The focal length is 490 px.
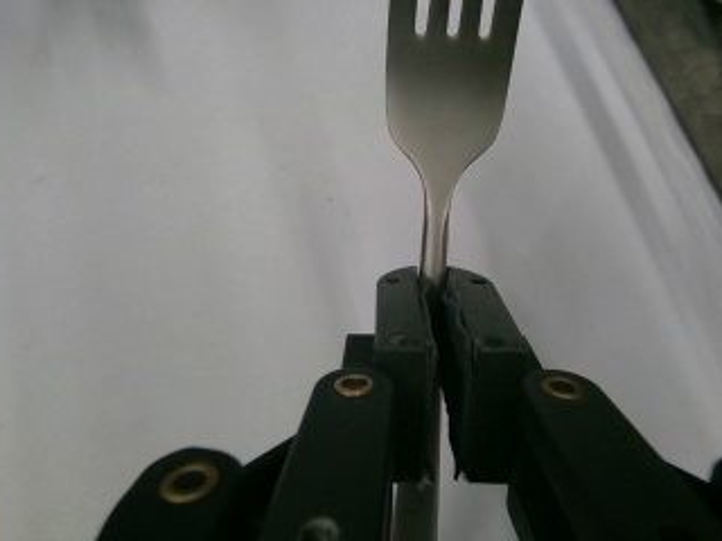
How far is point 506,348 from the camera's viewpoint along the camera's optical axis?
0.072 metres

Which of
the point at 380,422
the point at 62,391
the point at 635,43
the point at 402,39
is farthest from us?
the point at 635,43

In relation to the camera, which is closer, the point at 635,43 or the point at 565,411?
the point at 565,411

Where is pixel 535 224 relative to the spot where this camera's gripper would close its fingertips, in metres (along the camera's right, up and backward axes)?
(0.046, 0.022, -0.053)

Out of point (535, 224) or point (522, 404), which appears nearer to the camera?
point (522, 404)

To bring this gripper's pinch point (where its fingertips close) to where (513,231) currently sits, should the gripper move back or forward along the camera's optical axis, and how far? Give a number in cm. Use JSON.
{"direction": "forward", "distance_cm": 5.3}

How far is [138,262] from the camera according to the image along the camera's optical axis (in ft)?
0.552

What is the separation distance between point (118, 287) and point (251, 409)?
61 millimetres

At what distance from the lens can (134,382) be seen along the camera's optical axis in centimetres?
15.7

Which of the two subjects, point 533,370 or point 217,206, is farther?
point 217,206

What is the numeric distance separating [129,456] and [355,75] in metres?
0.151

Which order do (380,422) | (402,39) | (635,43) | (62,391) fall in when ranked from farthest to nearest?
1. (635,43)
2. (62,391)
3. (402,39)
4. (380,422)

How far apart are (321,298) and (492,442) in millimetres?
96

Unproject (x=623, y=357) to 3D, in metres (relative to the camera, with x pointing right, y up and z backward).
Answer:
(0.083, -0.028, -0.151)

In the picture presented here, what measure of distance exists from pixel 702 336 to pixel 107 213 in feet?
0.667

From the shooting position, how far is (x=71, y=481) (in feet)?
0.489

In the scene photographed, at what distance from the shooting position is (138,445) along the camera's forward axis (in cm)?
15.1

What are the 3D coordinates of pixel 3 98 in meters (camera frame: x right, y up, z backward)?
(-0.135, 0.066, -0.190)

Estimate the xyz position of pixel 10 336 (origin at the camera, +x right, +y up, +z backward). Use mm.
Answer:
(-114, -22, -163)

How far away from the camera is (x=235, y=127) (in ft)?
0.597

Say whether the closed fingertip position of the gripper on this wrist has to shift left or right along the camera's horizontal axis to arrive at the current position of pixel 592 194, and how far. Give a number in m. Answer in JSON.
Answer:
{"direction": "right", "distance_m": 0.067}

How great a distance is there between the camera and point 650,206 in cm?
16.5

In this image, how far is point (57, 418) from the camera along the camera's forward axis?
0.507 feet

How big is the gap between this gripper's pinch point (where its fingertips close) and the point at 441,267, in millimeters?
21

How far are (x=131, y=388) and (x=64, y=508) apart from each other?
0.123 ft

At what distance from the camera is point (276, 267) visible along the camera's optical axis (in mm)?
166

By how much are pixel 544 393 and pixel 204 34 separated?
190mm
